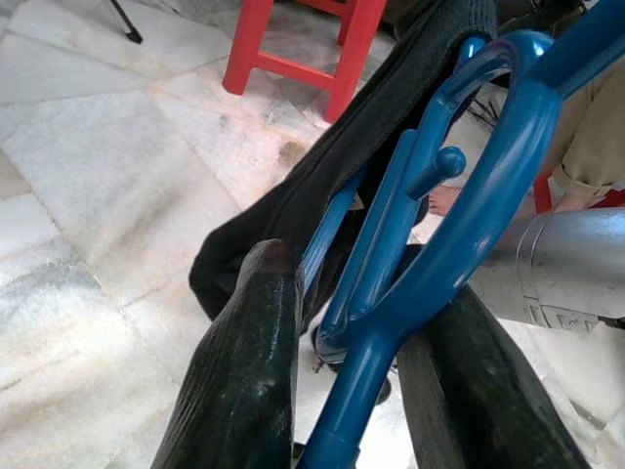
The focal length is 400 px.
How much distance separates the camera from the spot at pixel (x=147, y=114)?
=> 902 millimeters
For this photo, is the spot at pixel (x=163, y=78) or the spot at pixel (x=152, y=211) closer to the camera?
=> The spot at pixel (x=152, y=211)
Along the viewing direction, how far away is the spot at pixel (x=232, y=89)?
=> 1001 millimeters
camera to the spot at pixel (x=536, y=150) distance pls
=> 64 millimeters
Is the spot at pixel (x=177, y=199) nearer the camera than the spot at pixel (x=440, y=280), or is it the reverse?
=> The spot at pixel (x=440, y=280)
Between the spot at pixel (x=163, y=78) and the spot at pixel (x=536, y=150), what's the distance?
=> 1049 millimeters
